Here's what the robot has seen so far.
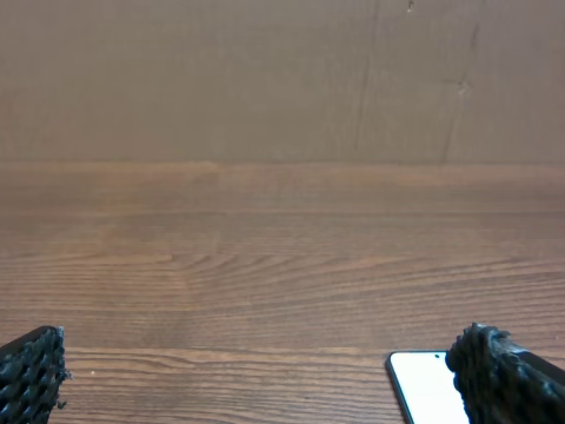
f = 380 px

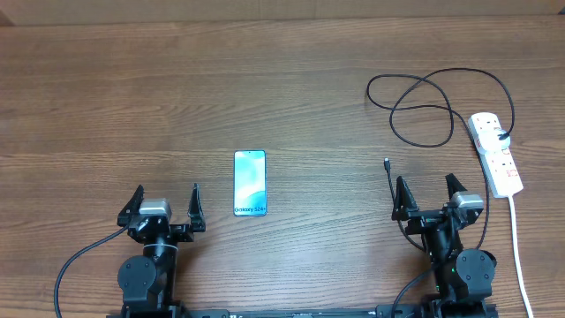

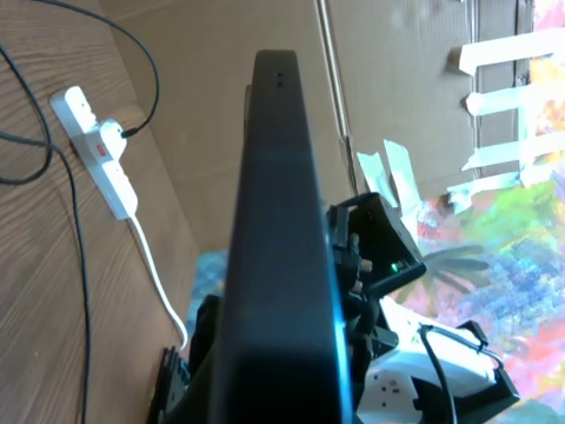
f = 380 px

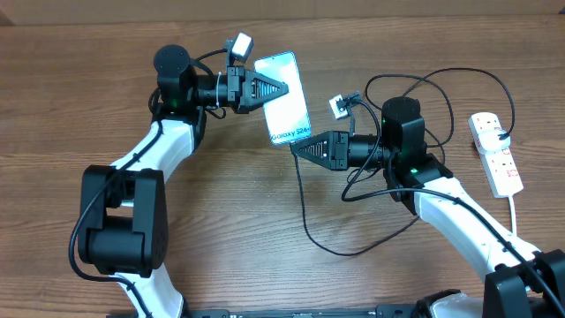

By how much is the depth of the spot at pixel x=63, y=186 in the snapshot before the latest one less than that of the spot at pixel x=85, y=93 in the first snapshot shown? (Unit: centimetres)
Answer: 8.5 cm.
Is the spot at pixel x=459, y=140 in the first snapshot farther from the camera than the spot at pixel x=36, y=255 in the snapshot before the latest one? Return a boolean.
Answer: True
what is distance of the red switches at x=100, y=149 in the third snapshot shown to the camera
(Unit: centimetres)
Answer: 50.5 cm.
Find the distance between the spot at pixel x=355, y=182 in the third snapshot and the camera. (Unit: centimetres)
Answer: 97.9 cm.
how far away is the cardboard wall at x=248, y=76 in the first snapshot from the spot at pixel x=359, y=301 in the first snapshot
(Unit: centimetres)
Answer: 36.6 cm.
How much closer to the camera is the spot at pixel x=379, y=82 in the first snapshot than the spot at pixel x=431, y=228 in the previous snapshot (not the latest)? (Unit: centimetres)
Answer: 48.9 cm.
